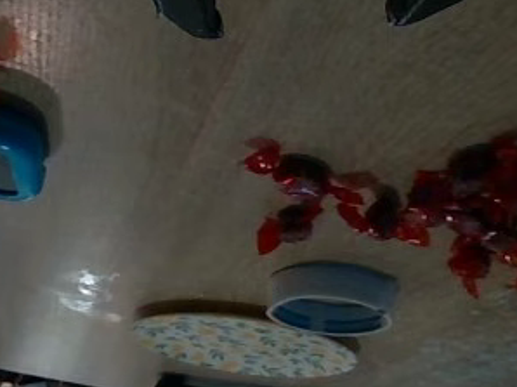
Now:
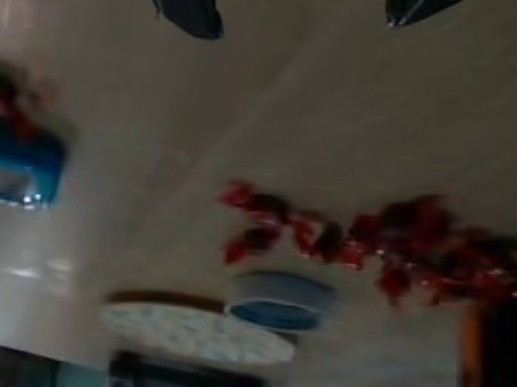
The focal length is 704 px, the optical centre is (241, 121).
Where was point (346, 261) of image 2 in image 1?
[407, 237]
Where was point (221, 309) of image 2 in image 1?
[264, 314]
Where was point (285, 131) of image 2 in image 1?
[308, 53]
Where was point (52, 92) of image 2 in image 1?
[6, 35]
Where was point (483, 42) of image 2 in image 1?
out of view
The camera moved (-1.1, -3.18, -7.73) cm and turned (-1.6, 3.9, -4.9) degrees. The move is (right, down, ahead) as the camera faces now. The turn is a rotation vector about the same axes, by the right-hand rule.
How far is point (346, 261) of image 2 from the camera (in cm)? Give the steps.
Match in image 1: (407, 237)
Lens distortion: small
Corrected for the turn = (407, 237) rotated by (1.6, -3.9, 4.9) degrees = (347, 227)
Parallax in y = 227 - 261 = -34 px
Pixels from centre = 227 - 121 = 106 px
Depth = (focal length × move down - pixels from centre × move ahead) / parallax = (704 × (-3.18) - 106 × (-7.73)) / (-34) = (-2238.72 - (-819.38)) / (-34) = -1419.34 / (-34) = 41.7 cm
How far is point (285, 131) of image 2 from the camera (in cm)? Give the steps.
Match in image 1: (308, 53)
Lens distortion: small
Corrected for the turn = (308, 53) rotated by (1.6, -3.9, 4.9) degrees = (266, 37)
Parallax in y = 37 - 131 = -94 px
Pixels from centre = 37 - 121 = -84 px
Depth = (focal length × move down - pixels from centre × move ahead) / parallax = (704 × (-3.18) - (-84) × (-7.73)) / (-94) = (-2238.72 - 649.32) / (-94) = -2888.04 / (-94) = 30.7 cm
